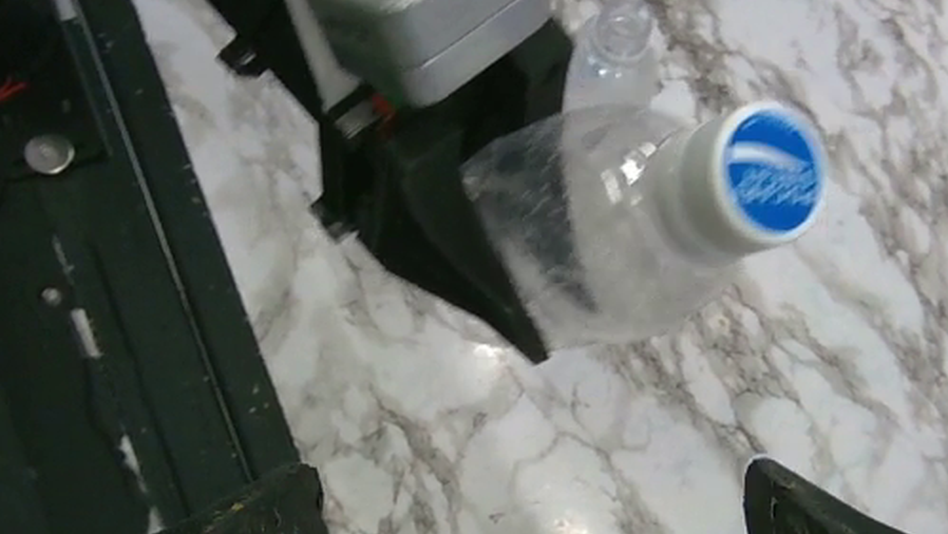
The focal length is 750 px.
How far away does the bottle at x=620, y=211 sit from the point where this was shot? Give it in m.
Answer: 0.171 m
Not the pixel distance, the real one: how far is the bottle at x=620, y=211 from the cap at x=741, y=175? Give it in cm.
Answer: 3.4 cm
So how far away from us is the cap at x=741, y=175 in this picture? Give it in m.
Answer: 0.145 m
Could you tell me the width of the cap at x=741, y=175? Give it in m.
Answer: 0.034 m
